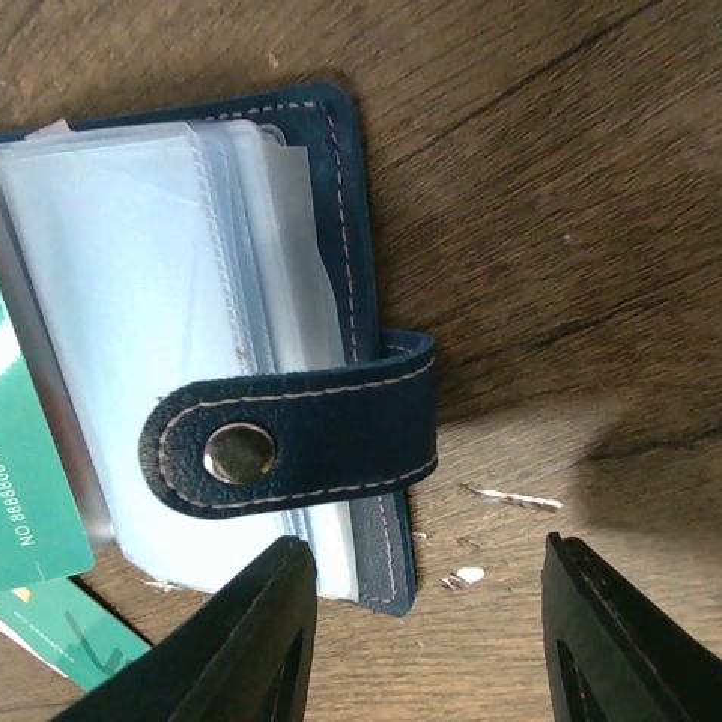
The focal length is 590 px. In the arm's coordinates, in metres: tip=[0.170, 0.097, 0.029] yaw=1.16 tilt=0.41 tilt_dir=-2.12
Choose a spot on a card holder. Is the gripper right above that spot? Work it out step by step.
Card holder: pixel (351, 427)
Spot straight below the gripper: (470, 504)
Error right in the image ≈ -0.012 m
Error up in the image ≈ 0.027 m
Image right, in the arm's axes = (cos(yaw), sin(yaw)) = (cos(1.16), sin(1.16)) = (0.399, 0.917)
Image up, in the arm's axes = (-sin(yaw), cos(yaw)) = (-0.917, 0.399)
Move = error right × image right + error up × image up = -0.012 × (0.399, 0.917) + 0.027 × (-0.917, 0.399) = (-0.030, 0.000) m
New position = tip + move = (0.170, 0.097) + (-0.030, 0.000) = (0.140, 0.097) m
Distance to move = √((-0.030)² + 0.000²) = 0.030 m
Lined up (within 0.02 m)? 0.030 ≥ 0.02, so no
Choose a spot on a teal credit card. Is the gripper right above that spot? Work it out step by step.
Teal credit card: pixel (12, 533)
Spot straight below the gripper: (470, 504)
Error right in the image ≈ -0.102 m
Error up in the image ≈ -0.018 m
Image right, in the arm's axes = (cos(yaw), sin(yaw)) = (cos(1.16), sin(1.16)) = (0.399, 0.917)
Image up, in the arm's axes = (-sin(yaw), cos(yaw)) = (-0.917, 0.399)
Move = error right × image right + error up × image up = -0.102 × (0.399, 0.917) + (-0.018) × (-0.917, 0.399) = (-0.024, -0.101) m
New position = tip + move = (0.170, 0.097) + (-0.024, -0.101) = (0.146, -0.004) m
Distance to move = √((-0.024)² + (-0.101)²) = 0.104 m
Lined up (within 0.02 m)? 0.104 ≥ 0.02, so no
